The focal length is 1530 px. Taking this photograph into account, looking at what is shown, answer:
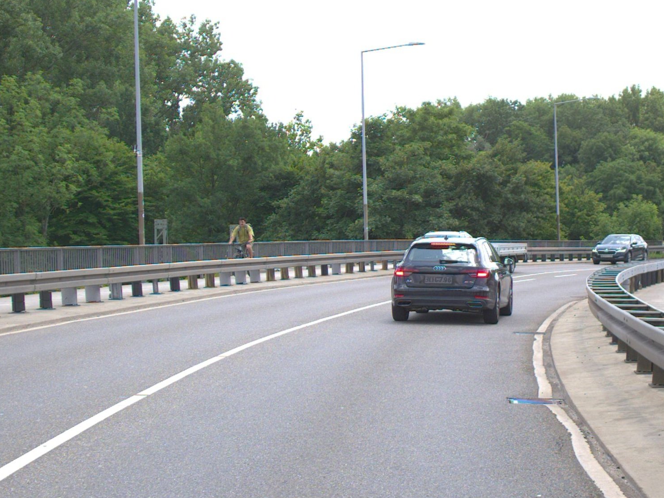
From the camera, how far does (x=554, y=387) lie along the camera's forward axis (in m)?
15.0

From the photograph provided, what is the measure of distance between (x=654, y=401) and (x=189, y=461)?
15.7 feet

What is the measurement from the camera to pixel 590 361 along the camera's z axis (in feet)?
57.0

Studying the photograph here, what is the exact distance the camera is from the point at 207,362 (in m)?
17.3

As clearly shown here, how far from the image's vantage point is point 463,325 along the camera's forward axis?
2484 centimetres

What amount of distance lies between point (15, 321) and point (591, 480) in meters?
14.7

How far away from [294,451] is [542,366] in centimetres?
726

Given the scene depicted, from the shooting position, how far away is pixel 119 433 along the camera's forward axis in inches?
441

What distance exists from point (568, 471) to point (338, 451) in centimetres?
164

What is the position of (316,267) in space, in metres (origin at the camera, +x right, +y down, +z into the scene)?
(-0.44, 0.54, 44.33)

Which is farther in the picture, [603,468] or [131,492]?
[603,468]

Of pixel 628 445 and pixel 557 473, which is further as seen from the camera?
pixel 628 445

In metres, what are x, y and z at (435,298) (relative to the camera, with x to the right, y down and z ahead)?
(1.65, 0.78, 24.24)

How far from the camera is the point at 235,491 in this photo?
8987 millimetres

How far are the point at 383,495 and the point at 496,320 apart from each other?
15.9 metres

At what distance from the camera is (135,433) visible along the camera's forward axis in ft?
37.1

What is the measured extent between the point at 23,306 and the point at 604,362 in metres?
12.7

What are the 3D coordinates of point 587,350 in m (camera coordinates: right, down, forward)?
(3.15, 1.25, 18.87)

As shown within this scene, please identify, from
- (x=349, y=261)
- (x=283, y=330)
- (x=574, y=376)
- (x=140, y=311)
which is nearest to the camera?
(x=574, y=376)

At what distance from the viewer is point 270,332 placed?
73.4 feet

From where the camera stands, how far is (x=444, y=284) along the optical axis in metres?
24.1

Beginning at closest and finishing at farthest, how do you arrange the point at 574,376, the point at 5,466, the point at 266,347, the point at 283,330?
1. the point at 5,466
2. the point at 574,376
3. the point at 266,347
4. the point at 283,330

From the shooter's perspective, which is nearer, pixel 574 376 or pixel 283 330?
pixel 574 376
